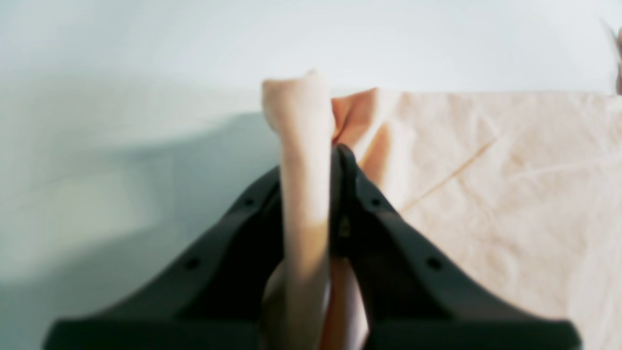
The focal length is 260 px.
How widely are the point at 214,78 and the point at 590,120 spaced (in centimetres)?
25.1

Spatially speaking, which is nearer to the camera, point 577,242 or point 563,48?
point 577,242

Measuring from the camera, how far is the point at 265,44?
0.471 feet

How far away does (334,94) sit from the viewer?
146 millimetres

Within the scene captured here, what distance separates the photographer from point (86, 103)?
0.12 metres

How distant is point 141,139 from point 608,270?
0.26 meters

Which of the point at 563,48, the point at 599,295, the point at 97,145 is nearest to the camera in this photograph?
the point at 97,145

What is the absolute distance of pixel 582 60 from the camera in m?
0.20

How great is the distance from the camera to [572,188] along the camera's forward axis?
166mm

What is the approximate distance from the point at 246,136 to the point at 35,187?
0.284 feet

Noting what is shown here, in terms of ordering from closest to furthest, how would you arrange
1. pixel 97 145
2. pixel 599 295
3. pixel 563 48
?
pixel 97 145, pixel 599 295, pixel 563 48

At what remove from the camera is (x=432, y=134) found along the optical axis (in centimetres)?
15.5

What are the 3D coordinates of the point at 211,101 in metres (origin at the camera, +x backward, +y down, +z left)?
(-0.129, -0.037, 0.051)

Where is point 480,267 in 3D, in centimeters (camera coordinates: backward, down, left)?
(-14.0, 4.8, -8.8)

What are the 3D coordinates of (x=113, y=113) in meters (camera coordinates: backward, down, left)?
(-0.119, -0.029, 0.092)

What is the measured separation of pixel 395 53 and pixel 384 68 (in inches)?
0.55

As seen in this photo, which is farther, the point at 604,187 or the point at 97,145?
the point at 604,187

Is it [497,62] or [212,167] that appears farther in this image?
[497,62]

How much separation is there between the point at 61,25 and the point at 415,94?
186 mm

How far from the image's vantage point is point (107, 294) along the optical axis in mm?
100

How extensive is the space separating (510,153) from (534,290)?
80mm

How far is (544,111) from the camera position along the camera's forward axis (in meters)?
0.18

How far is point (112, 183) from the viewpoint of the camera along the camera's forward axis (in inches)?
4.39
